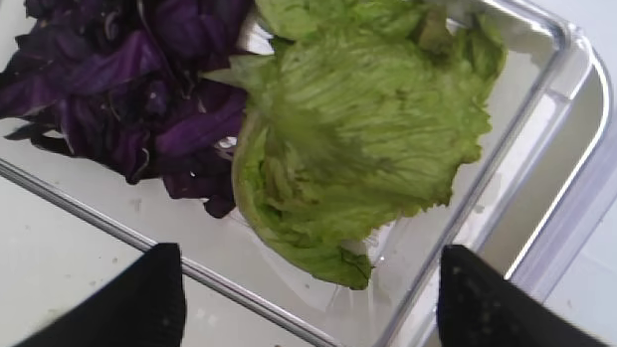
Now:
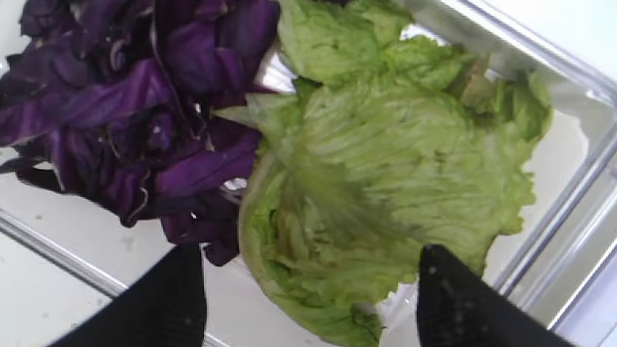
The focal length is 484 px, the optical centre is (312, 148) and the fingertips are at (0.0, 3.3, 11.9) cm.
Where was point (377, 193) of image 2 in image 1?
[348, 131]
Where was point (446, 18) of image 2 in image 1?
out of view
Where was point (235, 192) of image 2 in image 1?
[228, 149]
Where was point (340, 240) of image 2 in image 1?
[319, 177]
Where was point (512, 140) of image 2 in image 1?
[466, 77]
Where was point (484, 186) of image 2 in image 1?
[443, 119]
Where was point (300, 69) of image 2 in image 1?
[275, 29]
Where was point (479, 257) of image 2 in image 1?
[443, 184]
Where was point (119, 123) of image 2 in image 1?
[118, 90]
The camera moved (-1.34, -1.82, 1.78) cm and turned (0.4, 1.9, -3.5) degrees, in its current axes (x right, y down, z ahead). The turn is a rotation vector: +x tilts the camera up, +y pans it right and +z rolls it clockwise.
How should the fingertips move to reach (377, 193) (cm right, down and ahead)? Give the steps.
Match in image 1: (348, 131)
Lens distortion: small
Without the rotation = (348, 131) rotated by (-0.4, -1.9, 3.5) degrees = (333, 136)
Disparity in y = 136 − 193 = -57 px
Pixels from centre = 136 − 148 = -12 px
Depth = (focal length × move down − pixels from centre × move ahead) / disparity = (484 × (-1.82) − (-12) × 1.78) / (-57) = (-880.88 − (-21.36)) / (-57) = -859.52 / (-57) = 15.1 cm
Right of the camera = (x − centre x) × depth / focal length = (377 − 312) × 15.1 / 484 = 2.0 cm
Down from the camera = (y − centre y) × depth / focal length = (193 − 148) × 15.1 / 484 = 1.4 cm
From the fingertips = (right, down, depth) − fingertips = (2.0, 1.4, 15.1) − (0.0, 3.3, 11.9) = (2.0, -1.9, 3.2) cm
Between the fingers? no
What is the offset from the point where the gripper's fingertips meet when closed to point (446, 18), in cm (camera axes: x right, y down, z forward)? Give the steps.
Match in image 1: out of view, so can't triangulate
Estimated depth ≈ 16.2 cm
Right of the camera = (x − centre x) × depth / focal length = (446 − 312) × 16.2 / 484 = 4.5 cm
Down from the camera = (y − centre y) × depth / focal length = (18 − 148) × 16.2 / 484 = -4.4 cm
From the fingertips = (right, down, depth) − fingertips = (4.5, -4.4, 16.2) − (0.0, 3.3, 11.9) = (4.5, -7.7, 4.3) cm
Between the fingers? no
